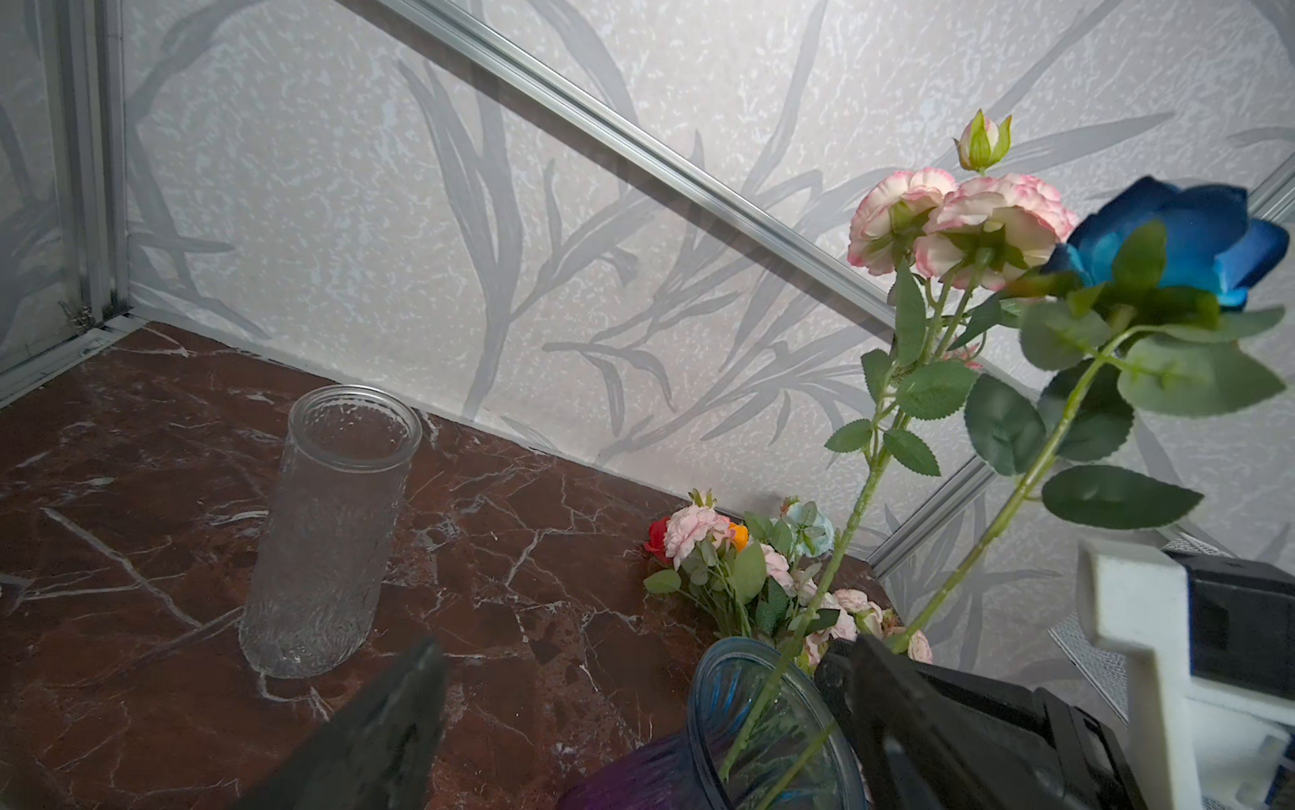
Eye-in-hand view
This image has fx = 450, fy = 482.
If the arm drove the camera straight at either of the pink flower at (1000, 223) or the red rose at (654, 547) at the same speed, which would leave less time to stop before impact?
the pink flower
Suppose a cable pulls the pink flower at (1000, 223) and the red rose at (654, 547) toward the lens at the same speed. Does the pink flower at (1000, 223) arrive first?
yes
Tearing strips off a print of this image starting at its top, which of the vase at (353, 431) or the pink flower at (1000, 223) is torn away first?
the pink flower
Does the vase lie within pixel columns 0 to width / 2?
yes
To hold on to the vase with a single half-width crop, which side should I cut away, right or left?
right
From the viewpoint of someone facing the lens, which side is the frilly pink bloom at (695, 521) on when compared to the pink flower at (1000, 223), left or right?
right
